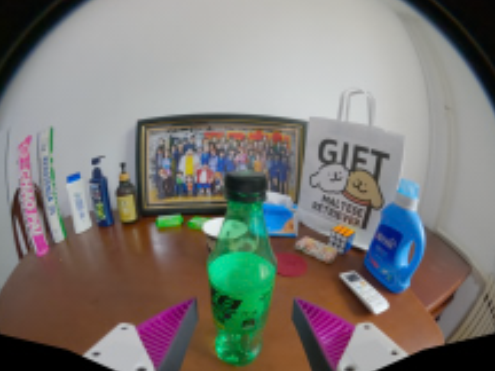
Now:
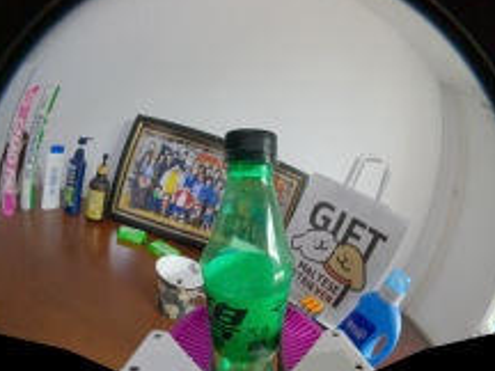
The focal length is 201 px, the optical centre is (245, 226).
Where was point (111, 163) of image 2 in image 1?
[129, 169]
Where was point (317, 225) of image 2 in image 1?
[327, 160]
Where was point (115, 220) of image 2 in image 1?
[150, 215]
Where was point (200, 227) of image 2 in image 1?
hidden
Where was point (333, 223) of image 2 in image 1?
[339, 155]
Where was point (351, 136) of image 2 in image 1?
[333, 77]
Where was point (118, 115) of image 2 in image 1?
[118, 128]
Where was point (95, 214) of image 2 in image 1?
[129, 216]
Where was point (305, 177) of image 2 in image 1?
[305, 124]
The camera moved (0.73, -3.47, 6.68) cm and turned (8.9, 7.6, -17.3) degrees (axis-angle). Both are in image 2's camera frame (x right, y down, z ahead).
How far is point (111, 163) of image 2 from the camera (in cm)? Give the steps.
Same point in image 1: (129, 169)
Lens distortion: too large to triangulate
Estimated depth ≈ 57.6 cm
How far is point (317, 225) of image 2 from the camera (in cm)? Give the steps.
Same point in image 1: (327, 160)
Lens distortion: too large to triangulate
Estimated depth ≈ 51.0 cm
